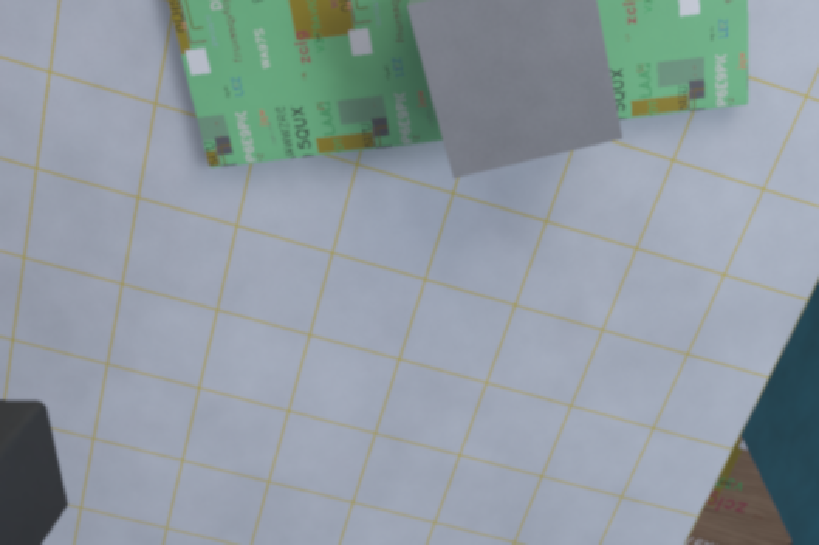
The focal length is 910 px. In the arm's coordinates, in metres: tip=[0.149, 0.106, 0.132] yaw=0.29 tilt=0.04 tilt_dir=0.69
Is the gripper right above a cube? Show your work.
Cube: at (514, 71)
Spot straight below the gripper: (480, 81)
Offset right in the image ≈ 0.011 m
Offset up in the image ≈ 0.003 m
Image right, in the arm's axes = (cos(yaw), sin(yaw)) = (cos(0.29), sin(0.29)) = (0.958, 0.286)
Image up, in the arm's axes = (-sin(yaw), cos(yaw)) = (-0.286, 0.958)
Move = offset right · image right + offset up · image up = 0.011 · (0.958, 0.286) + 0.003 · (-0.286, 0.958) = (0.010, 0.006) m
Target = tip + move = (0.149, 0.106) + (0.010, 0.006) = (0.159, 0.112) m
Distance to move = √(0.010² + 0.006²) = 0.012 m
Lined up (within 0.02 m)? 0.012 < 0.02, so yes
